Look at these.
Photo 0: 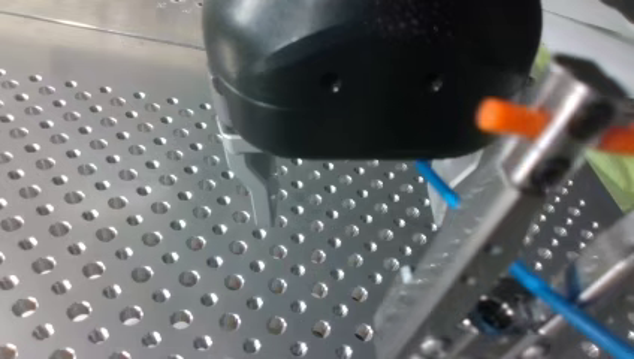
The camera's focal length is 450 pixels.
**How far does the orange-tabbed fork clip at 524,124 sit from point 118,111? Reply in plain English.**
Roughly 0.268m.

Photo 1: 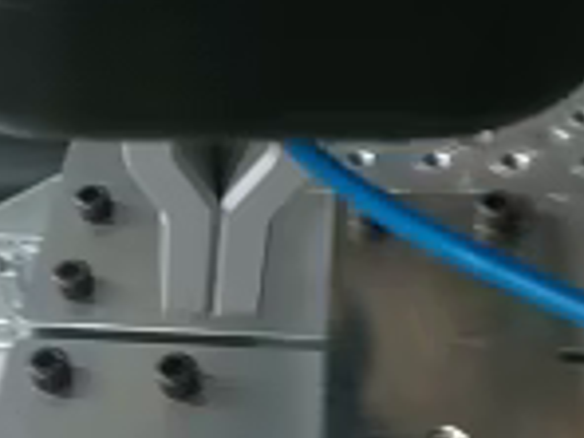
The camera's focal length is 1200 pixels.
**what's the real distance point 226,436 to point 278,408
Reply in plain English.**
I get 0.013m.

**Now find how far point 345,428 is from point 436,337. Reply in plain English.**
Around 0.034m.

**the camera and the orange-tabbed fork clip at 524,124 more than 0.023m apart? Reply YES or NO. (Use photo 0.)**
YES

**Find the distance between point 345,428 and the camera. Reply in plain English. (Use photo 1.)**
It's 0.255m away.

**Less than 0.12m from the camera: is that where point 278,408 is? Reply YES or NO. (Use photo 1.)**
NO

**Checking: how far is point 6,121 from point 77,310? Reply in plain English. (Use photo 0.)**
Roughly 0.130m in a straight line.

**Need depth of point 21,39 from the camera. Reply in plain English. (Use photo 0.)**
0.297m or so.

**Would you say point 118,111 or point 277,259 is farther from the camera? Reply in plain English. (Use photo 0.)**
Point 118,111 is farther.

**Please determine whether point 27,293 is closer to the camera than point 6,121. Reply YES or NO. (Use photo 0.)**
YES

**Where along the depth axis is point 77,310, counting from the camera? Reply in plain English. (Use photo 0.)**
Roughly 0.187m from the viewpoint.

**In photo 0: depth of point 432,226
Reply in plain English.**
It's about 0.267m away.

